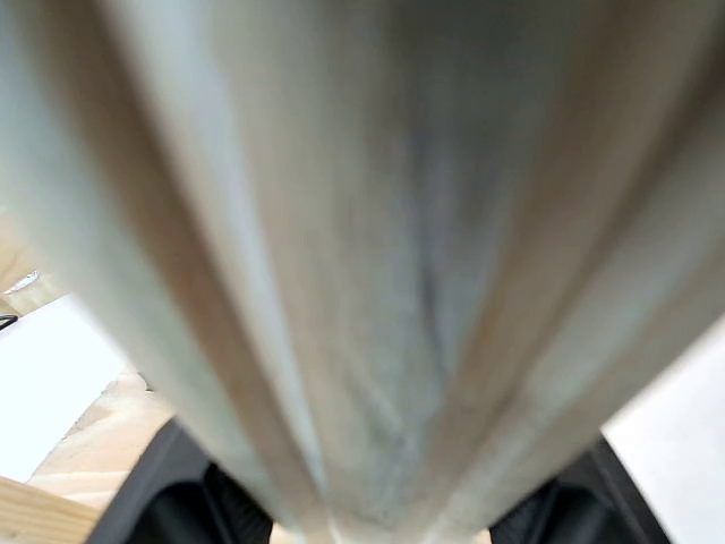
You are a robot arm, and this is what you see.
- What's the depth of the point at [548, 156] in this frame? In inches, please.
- 1.4 inches, roughly.
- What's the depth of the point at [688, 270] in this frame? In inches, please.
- 1.6 inches, roughly.
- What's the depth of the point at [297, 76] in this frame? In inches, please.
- 1.3 inches, roughly.
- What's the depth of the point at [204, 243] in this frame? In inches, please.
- 1.6 inches, roughly.
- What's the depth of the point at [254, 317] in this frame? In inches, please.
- 1.7 inches, roughly.
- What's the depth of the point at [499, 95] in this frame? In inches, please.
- 1.3 inches, roughly.
